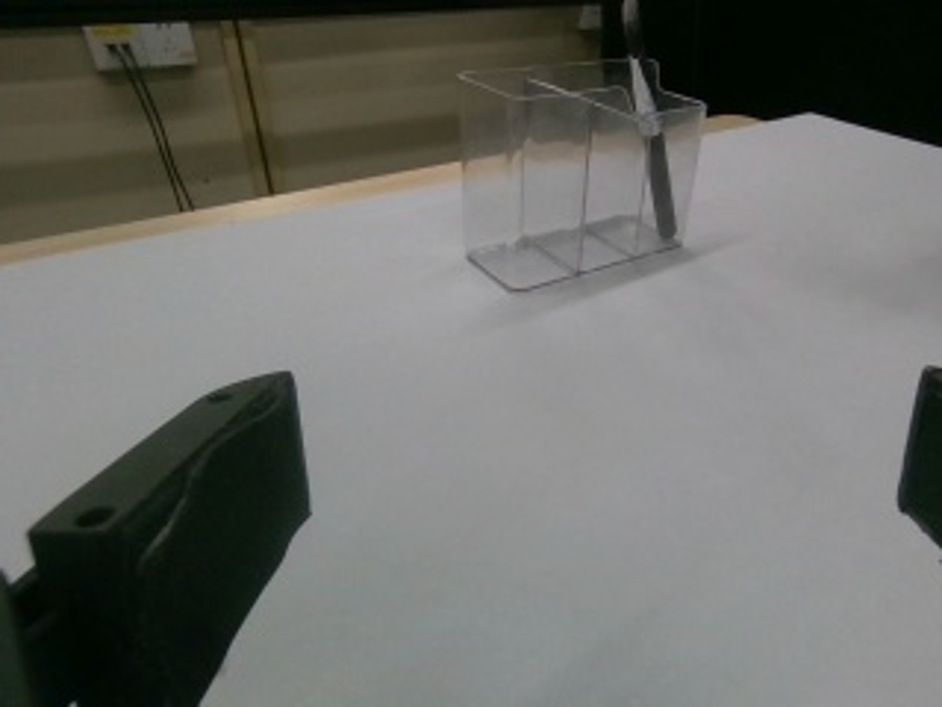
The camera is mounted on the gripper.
<question>Is the organizer's width under 250 mm? Return a boolean.</question>
<answer>True</answer>
<question>How far away does the organizer sit from the point where this was shot (mm)? A rough figure will do.</question>
<answer>About 318 mm</answer>
